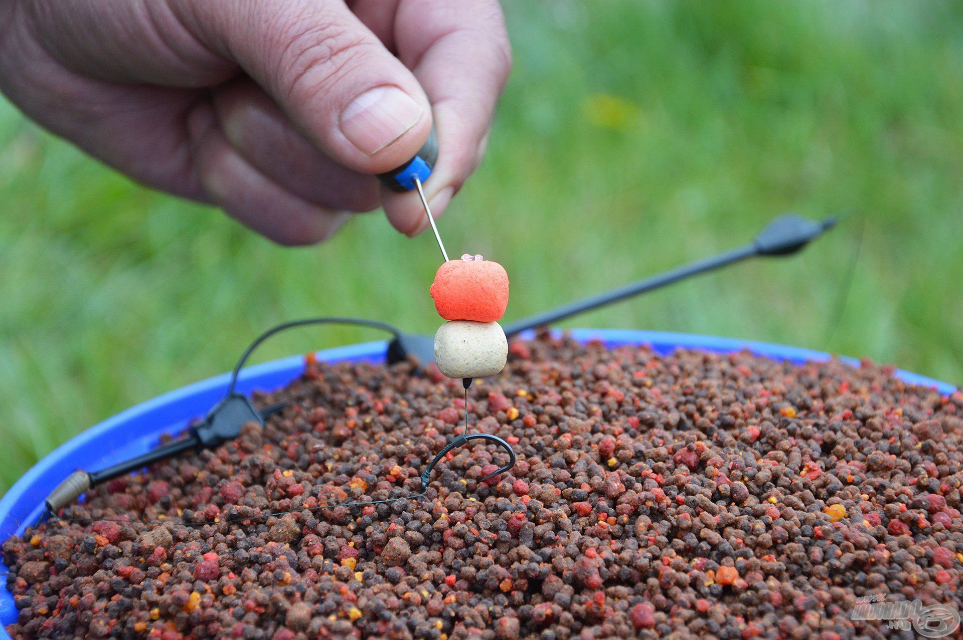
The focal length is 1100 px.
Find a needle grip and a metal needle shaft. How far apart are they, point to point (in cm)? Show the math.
Needle grip: at (413, 168), depth ≈ 26.3 cm
Metal needle shaft: at (431, 219), depth ≈ 25.0 cm
Offset across the image ≈ 1.4 cm
Depth offset = 26.3 - 25.0 = 1.3 cm
Distance = sqrt(offset across the image^2 + depth offset^2) = sqrt(1.4^2 + 1.3^2) = 1.9 cm
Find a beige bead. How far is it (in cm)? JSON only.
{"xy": [470, 349], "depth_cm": 22.2}
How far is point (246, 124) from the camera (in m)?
0.328
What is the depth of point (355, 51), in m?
0.253
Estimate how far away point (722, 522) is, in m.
0.225
